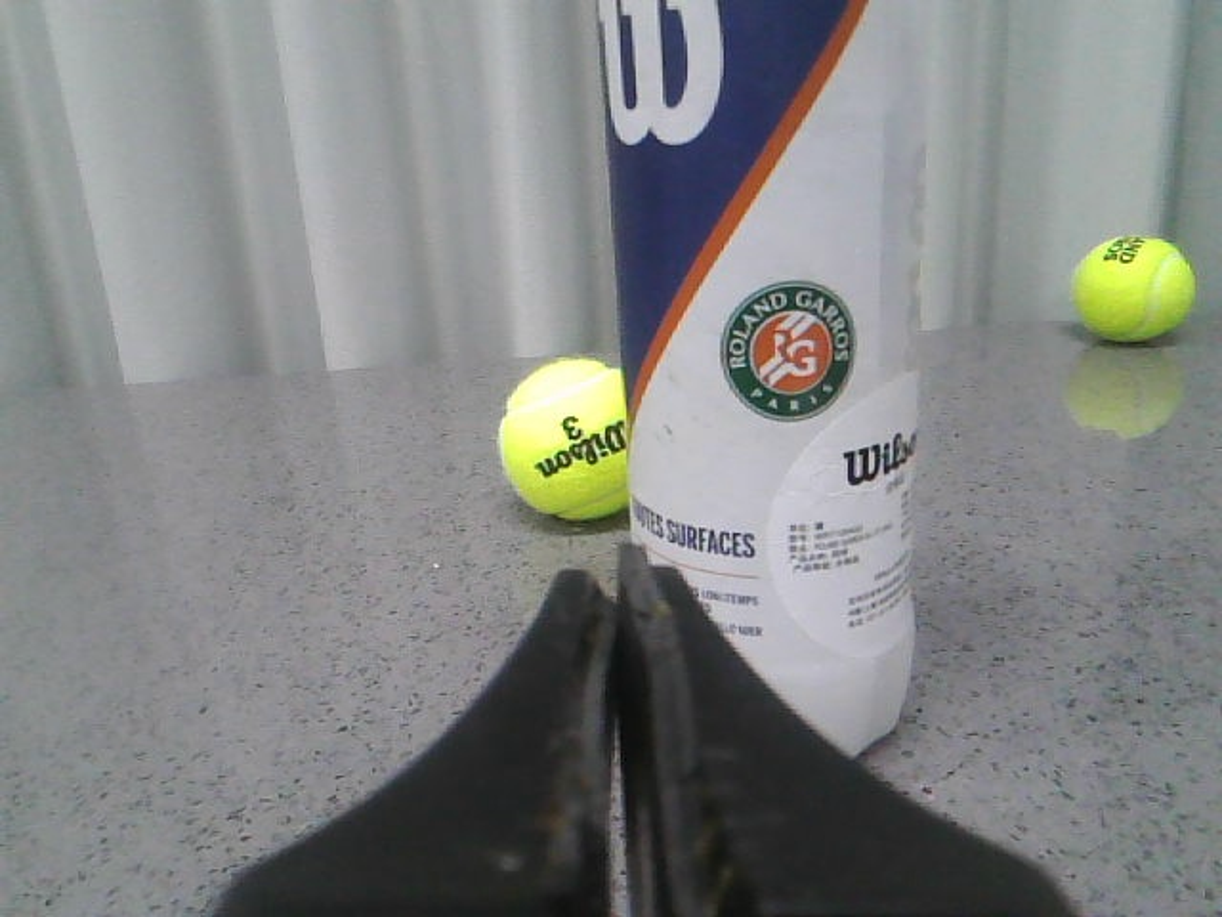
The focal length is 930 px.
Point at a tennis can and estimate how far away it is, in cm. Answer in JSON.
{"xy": [766, 125], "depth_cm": 18.2}
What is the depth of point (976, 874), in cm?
5.8
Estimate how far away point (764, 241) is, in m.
0.19
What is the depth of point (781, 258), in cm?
19.1
